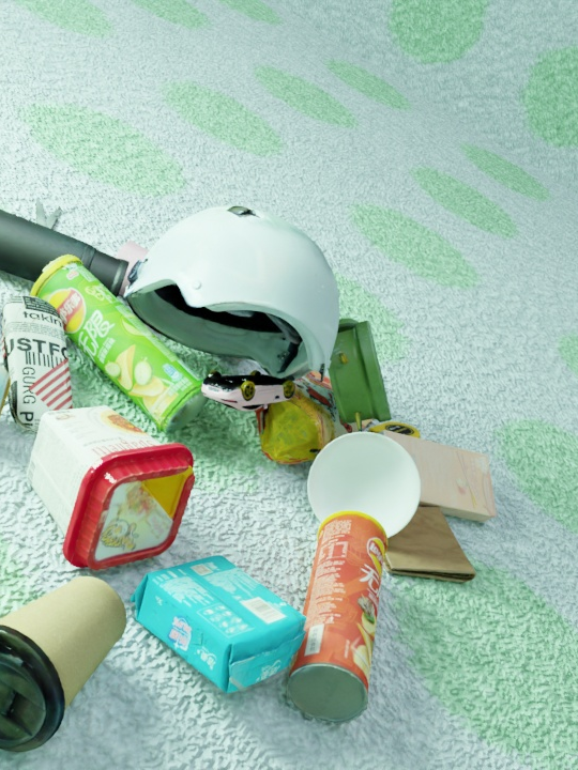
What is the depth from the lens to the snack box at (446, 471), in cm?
117.0
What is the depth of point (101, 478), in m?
0.81
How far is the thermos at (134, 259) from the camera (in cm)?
122.3
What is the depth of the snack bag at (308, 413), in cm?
116.8
